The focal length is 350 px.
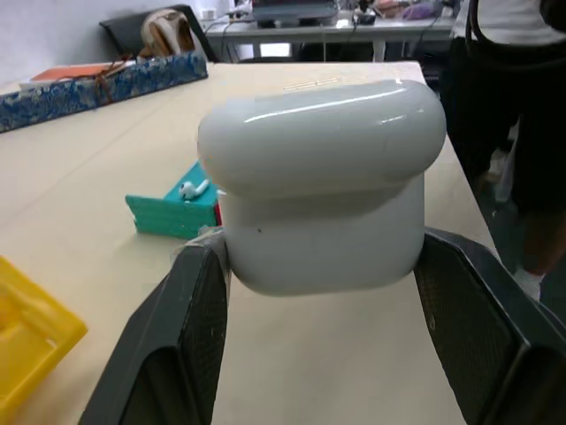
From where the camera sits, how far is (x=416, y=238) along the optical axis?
0.086m

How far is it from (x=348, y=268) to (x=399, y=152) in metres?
0.031

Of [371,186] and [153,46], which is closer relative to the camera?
[371,186]

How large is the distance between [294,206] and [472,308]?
4.2cm

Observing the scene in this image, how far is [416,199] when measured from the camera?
0.275 feet

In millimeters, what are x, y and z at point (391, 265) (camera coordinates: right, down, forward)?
(27, 12, 85)

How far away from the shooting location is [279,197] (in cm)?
8.0

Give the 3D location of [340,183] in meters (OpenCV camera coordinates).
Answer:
(0.013, -0.007, 0.075)

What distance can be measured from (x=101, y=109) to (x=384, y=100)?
624 mm

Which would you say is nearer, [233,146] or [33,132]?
[233,146]

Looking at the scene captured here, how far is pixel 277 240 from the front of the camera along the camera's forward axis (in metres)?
0.085

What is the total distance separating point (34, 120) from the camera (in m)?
0.552

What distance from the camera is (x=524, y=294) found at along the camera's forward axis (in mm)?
63

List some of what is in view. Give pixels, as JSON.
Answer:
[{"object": "dark chair", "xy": [126, 32]}]

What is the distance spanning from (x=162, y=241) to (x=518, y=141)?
939mm

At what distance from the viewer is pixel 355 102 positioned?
7.1 cm

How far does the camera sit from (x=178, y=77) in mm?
661

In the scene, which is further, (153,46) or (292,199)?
(153,46)
